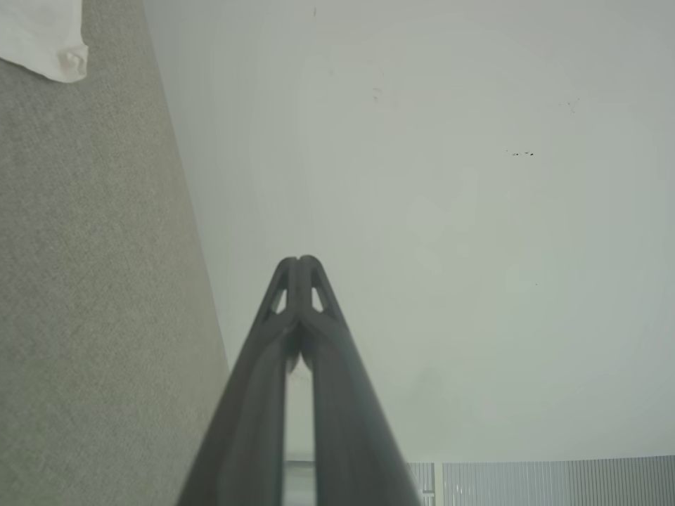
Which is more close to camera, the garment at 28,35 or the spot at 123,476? The garment at 28,35.
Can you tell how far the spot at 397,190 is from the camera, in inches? 24.0 inches.
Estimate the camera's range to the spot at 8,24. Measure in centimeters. 13.4 centimeters.
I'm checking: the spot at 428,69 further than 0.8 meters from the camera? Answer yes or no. No.
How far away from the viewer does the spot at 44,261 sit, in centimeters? 16.2 centimeters.
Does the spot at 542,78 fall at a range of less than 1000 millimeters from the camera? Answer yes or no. Yes.
